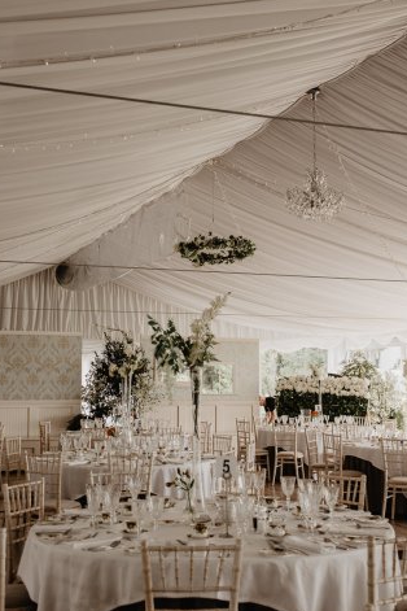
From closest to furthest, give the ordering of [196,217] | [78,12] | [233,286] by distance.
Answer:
[78,12] → [196,217] → [233,286]

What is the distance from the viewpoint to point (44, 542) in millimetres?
3899

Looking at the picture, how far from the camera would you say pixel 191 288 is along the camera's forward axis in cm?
1500

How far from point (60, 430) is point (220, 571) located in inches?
489

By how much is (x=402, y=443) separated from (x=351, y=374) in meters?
6.91

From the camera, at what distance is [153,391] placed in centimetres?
1566

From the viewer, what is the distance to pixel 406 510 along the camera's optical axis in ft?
30.3

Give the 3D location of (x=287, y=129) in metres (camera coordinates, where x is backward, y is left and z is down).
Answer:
(-8.07, -0.91, -1.91)

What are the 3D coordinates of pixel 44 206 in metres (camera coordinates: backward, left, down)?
(-6.93, 1.49, -0.92)

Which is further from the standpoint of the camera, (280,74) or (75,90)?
(280,74)

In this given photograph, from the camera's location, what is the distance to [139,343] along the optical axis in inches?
643

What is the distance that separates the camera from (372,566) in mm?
3162

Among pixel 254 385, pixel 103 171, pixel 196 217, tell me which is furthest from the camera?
pixel 254 385

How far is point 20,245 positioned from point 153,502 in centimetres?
558

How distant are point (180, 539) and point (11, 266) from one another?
29.0 ft

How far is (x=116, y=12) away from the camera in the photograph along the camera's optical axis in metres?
3.02

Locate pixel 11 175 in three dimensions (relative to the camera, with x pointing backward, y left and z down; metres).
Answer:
(-5.27, 1.37, -0.92)

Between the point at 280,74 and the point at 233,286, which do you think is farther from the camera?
the point at 233,286

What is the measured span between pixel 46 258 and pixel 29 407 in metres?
4.06

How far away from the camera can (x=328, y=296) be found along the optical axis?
44.1 ft

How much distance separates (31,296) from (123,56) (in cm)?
1285

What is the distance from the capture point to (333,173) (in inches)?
337

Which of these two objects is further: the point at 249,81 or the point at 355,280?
the point at 355,280
